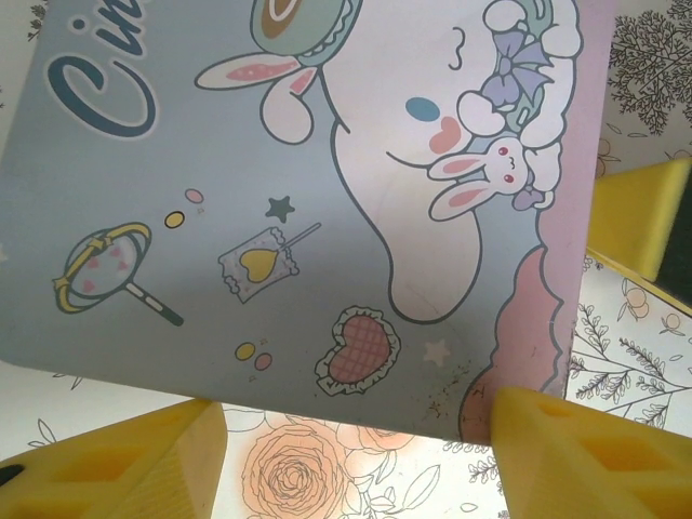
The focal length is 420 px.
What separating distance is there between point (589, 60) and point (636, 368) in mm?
139

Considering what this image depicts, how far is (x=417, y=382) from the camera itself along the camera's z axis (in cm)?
9.5

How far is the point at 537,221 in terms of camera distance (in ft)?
0.33

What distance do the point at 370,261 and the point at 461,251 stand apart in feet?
0.07

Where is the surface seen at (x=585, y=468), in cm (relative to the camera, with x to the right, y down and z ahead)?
(3.5, 3.1, 6.1)

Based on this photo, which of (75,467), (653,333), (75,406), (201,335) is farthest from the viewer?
(653,333)

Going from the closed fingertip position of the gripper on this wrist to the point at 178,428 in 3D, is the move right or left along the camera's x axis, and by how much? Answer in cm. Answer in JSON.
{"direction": "left", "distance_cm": 3.3}

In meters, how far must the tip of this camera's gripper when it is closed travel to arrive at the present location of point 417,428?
0.01

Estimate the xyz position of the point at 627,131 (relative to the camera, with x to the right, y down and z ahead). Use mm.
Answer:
(128, -59, 191)

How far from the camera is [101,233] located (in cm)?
9.4

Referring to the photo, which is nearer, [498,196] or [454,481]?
[498,196]

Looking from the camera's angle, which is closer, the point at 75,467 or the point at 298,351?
the point at 75,467

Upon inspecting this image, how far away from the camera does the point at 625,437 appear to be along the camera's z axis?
0.07m

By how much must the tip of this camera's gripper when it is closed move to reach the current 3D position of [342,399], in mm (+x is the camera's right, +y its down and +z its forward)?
(-3, -4, -1)

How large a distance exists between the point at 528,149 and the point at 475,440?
6.9cm

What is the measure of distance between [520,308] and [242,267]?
0.211 ft

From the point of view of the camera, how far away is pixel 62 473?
0.210 ft

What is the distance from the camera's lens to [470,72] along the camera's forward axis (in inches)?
3.96

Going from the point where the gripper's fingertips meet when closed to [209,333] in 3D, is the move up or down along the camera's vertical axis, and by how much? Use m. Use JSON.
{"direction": "up", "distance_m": 0.018}

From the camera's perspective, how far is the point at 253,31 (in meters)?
0.10

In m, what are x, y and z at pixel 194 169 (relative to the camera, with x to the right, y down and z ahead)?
(-0.035, -0.021, 0.095)

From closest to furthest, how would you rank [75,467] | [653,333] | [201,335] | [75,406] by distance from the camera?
[75,467]
[201,335]
[75,406]
[653,333]

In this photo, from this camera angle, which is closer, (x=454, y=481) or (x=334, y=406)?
(x=334, y=406)

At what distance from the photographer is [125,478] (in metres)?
0.06

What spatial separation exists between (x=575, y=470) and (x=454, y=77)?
0.09 m

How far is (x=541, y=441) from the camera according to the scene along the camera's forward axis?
2.79 inches

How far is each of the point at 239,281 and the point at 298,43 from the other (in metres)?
0.06
